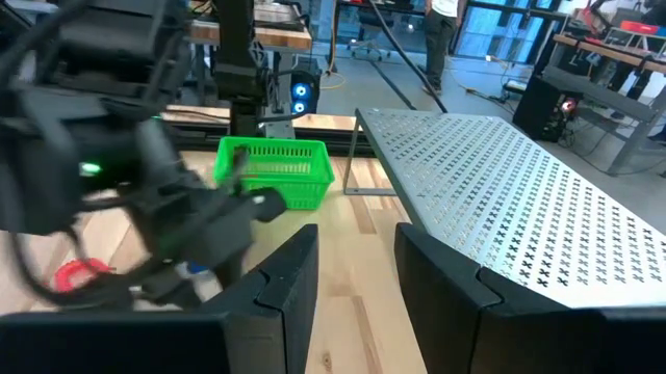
**Question:** The point at (542,94) closer than 140 centimeters to the lens?
**Answer:** Nope.

**Question:** What's the z-distance of the point at (605,214) from the camera? Round it. Answer in a sentence.
**Answer:** The estimated depth of the point at (605,214) from the camera is 31 centimeters.

**Question:** Say how far the point at (542,94) is from the point at (605,214). Round it. Answer in a sentence.
**Answer:** The direct distance between the point at (542,94) and the point at (605,214) works out to 328 centimeters.

**Question:** Determine whether the point at (478,271) is positioned at a distance of less than 10 centimeters from the camera.
**Answer:** Yep.

**Question:** The point at (225,204) — depth? Round it. Answer in a sentence.
**Answer:** Measured from the camera, the point at (225,204) is 24 centimeters away.

**Question:** Depth order question: does the point at (579,242) come after the point at (147,47) going away from the camera?
**Answer:** Yep.

**Question:** How far away does the point at (337,335) sit from the point where this was shot? Round it. Answer in a sentence.
**Answer:** The camera depth at the point at (337,335) is 32 centimeters.

